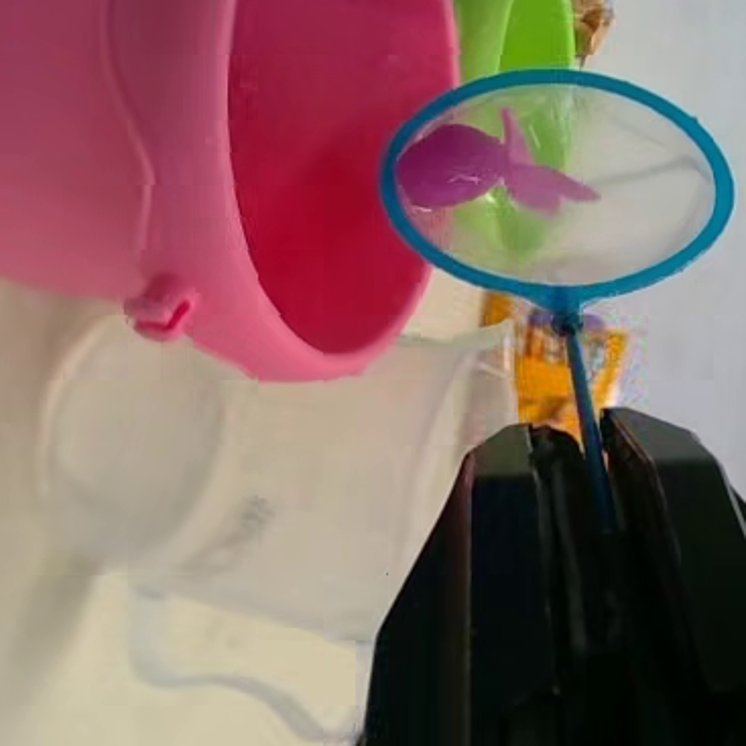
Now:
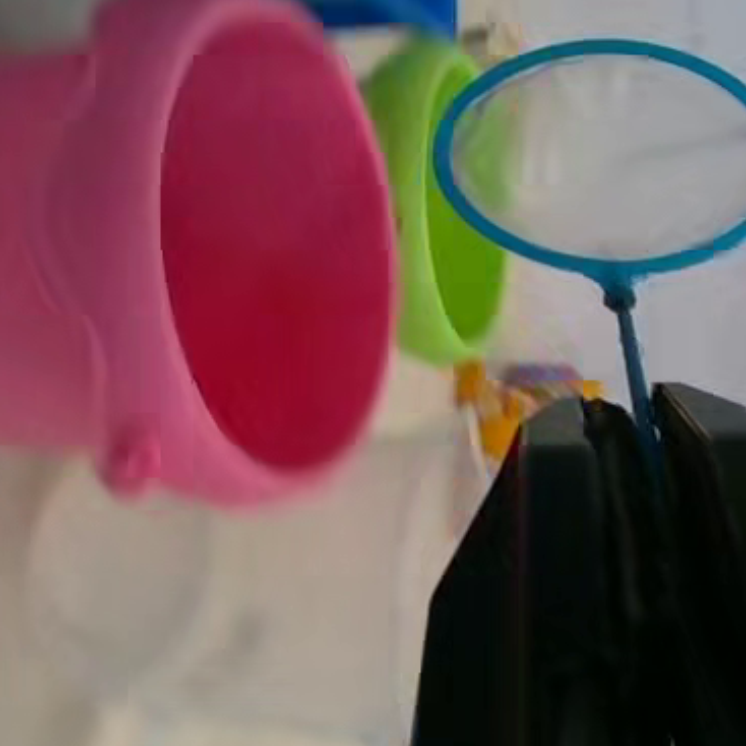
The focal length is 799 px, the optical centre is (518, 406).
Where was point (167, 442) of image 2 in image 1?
moved
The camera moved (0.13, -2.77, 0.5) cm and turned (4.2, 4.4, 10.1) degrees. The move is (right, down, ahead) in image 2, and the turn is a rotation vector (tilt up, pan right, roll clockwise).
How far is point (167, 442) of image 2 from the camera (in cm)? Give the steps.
Match in image 1: it moved, so can't triangulate
Estimated depth ≈ 13.6 cm
